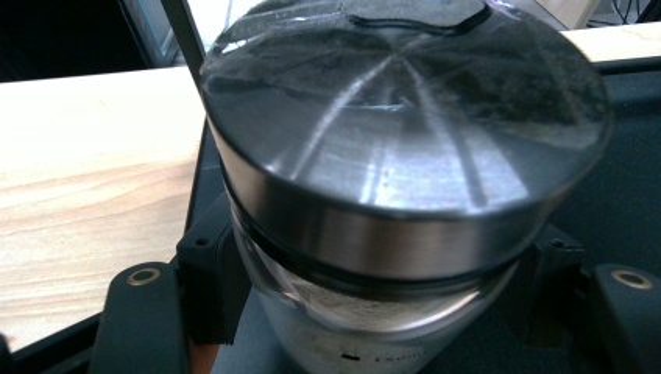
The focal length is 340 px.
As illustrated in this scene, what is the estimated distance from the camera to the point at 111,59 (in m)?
1.089

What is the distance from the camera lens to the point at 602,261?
0.140 meters

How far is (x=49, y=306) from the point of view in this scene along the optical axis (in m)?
0.147

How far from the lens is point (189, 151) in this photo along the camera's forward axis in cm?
20.3

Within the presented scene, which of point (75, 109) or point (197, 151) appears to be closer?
point (197, 151)

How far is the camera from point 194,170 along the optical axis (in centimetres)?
19.4

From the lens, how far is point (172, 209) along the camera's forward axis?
0.582 feet

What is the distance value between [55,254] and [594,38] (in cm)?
39.2

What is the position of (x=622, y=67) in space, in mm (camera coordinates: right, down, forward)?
(199, -81, 229)

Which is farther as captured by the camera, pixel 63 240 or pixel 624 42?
pixel 624 42

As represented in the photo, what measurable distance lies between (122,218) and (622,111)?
28.9cm

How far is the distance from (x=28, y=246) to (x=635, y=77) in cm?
36.7

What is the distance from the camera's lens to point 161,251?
0.531ft

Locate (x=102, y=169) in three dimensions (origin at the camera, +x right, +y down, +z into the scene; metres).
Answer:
(-0.134, -0.011, 0.197)

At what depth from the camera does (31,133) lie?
0.218m

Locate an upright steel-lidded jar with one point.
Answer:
(406, 156)

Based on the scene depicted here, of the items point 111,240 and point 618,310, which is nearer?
point 618,310

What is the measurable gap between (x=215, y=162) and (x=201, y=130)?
4.6cm
